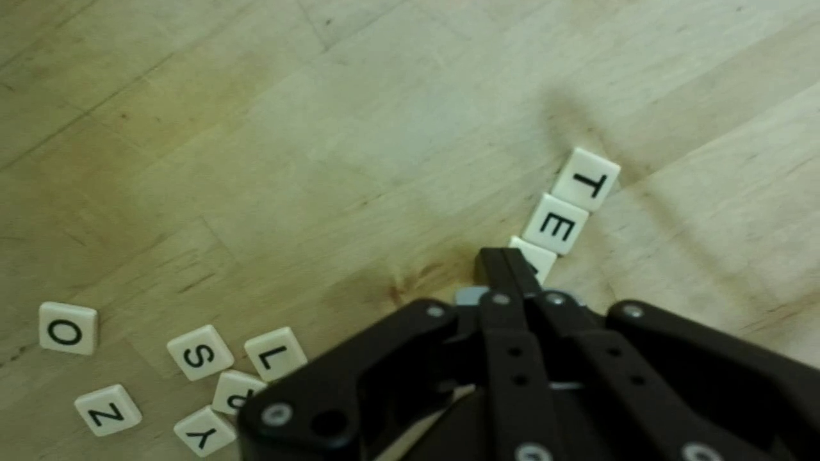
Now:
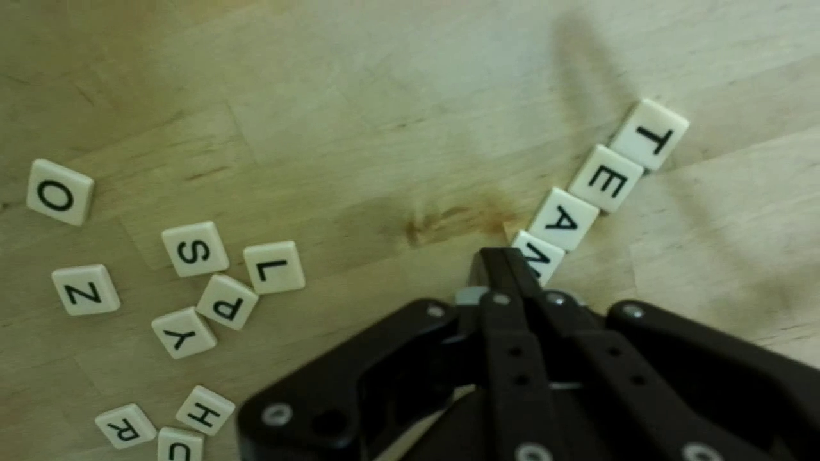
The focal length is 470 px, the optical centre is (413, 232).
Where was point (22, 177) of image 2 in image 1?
[33, 322]
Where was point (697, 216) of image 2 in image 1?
[657, 225]
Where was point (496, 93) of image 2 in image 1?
[442, 158]
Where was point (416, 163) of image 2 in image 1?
[384, 234]
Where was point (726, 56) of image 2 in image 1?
[642, 80]
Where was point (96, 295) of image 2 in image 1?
[118, 413]
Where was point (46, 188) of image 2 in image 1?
[55, 327]
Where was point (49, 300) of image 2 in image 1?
[76, 427]
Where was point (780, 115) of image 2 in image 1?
[708, 120]
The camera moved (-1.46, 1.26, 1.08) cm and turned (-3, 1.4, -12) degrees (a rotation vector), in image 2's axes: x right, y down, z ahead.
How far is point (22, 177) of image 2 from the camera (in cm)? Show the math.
Same point in image 1: (33, 322)
Lens distortion: small
Without the rotation = (33, 322) rotated by (3, -1.4, 12) degrees = (7, 215)
Shift in y = 215 - 177 = 38 px
Pixels from centre = 215 - 232 = -17 px
Depth = (focal length * move down - pixels from centre * move ahead) / shift = (470 * 1.26 - (-17) * 1.08) / 38 = (592.2 - (-18.36)) / 38 = 610.56 / 38 = 16.1 cm
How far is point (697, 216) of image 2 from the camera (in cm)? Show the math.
Same point in image 1: (657, 225)
Lens distortion: small
Without the rotation = (657, 225) rotated by (3, -1.4, 12) degrees = (641, 250)
Shift in x = 641 - 697 = -56 px
Pixels from centre = 641 - 413 = 228 px
Depth = (focal length * move right - pixels from centre * move ahead) / shift = (470 * (-1.46) - 228 * 1.08) / (-56) = (-686.2 - 246.24) / (-56) = -932.44 / (-56) = 16.7 cm
